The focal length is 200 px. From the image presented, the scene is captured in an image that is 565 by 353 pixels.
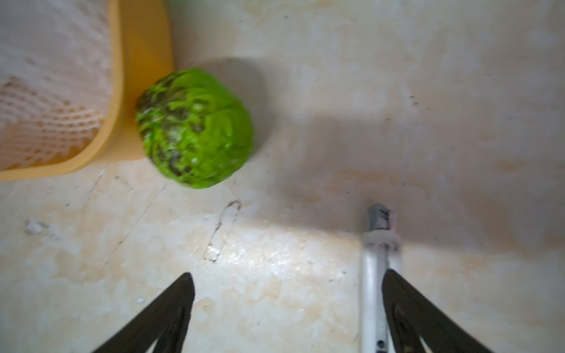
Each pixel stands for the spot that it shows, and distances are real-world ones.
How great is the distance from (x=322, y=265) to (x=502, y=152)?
0.156 metres

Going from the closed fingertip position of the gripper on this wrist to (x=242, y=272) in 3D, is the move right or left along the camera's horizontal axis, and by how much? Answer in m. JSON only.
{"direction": "left", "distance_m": 0.037}

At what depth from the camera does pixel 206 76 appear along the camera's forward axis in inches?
4.60

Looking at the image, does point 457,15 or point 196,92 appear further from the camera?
point 457,15

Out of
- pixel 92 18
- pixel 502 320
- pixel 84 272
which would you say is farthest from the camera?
pixel 84 272

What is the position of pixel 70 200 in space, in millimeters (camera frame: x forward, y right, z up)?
(189, -204, -24)

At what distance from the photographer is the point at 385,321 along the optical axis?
15.6 cm

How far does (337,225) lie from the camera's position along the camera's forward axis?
16.1 centimetres

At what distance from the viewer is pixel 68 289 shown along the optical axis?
19.0 cm

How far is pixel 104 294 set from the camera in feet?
0.609

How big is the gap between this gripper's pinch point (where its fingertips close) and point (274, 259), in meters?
0.074

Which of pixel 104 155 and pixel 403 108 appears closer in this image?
pixel 104 155

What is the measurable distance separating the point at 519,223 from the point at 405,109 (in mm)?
113

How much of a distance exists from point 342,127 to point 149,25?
0.498 ft

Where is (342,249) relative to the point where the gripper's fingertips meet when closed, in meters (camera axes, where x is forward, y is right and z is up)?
(0.065, 0.047, -0.006)

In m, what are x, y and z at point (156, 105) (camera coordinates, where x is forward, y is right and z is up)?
(0.109, -0.071, 0.035)

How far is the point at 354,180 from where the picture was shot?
0.520 ft

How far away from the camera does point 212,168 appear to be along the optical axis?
11.8 centimetres

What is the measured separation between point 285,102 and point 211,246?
13.2cm

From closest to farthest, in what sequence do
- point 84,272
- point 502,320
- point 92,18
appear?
point 92,18 → point 502,320 → point 84,272

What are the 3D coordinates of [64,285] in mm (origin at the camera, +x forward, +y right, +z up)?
(190, -211, -100)

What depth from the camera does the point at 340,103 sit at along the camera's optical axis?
159 mm

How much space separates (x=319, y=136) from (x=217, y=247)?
0.125 meters

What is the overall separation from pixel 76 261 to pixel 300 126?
0.792 feet

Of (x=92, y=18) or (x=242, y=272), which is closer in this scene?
(x=92, y=18)

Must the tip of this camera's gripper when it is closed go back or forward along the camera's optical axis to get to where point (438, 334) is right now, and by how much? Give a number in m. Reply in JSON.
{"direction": "back", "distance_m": 0.030}

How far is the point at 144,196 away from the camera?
0.590 feet
